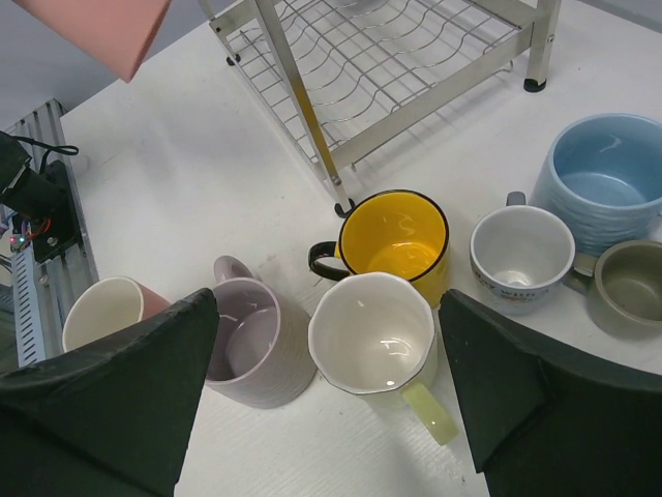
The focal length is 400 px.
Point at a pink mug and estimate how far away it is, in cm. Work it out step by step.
Location: (116, 302)
Endpoints: (64, 325), (149, 289)
Size in pixels = √((149 − 64)² + (325 − 289)²) = 92 px
Physical size ≈ 8.2 cm
Distance = focal length × physical size ÷ size in pixels = 400 × 8.2 ÷ 92 = 35.7 cm
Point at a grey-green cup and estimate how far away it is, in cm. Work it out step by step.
Location: (619, 282)
Endpoints: (612, 246), (612, 333)
Size in pixels = 333 − 246 = 87 px
Physical size ≈ 6.7 cm
Distance = focal length × physical size ÷ size in pixels = 400 × 6.7 ÷ 87 = 30.8 cm
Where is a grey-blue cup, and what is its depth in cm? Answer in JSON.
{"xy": [601, 175], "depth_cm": 36.7}
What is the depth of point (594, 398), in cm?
6.3
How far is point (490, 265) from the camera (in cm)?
33.7
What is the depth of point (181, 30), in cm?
81.8
